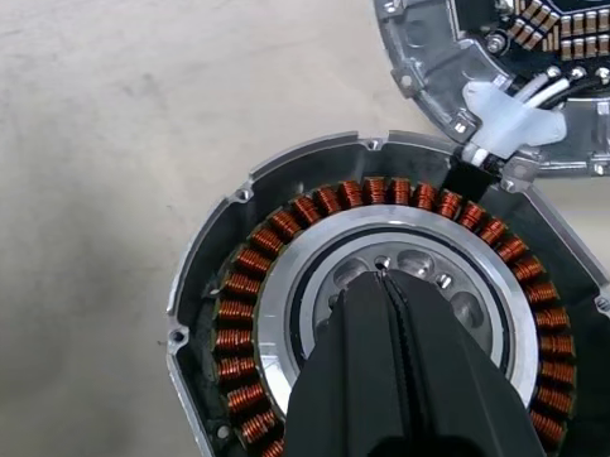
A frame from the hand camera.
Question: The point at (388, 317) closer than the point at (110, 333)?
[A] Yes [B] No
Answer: [A] Yes

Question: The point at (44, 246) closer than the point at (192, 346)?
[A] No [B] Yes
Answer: [A] No

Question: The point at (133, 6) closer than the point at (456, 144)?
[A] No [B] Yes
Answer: [A] No

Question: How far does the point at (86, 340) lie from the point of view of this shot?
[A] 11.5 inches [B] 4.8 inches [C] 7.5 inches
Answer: [B] 4.8 inches

